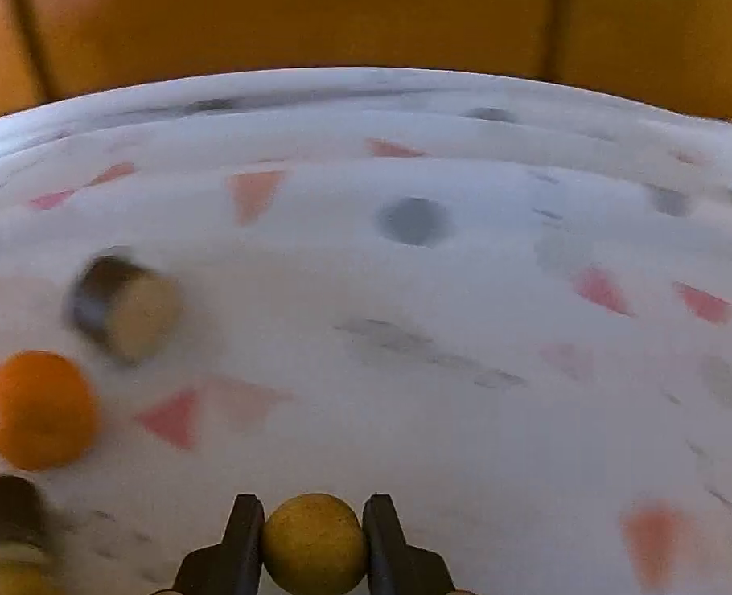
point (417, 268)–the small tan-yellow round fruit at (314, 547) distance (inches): 5.2
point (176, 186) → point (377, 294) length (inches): 4.2
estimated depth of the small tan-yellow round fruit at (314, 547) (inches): 3.8
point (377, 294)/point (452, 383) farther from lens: point (377, 294)
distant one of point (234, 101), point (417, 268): point (234, 101)
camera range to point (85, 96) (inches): 12.0
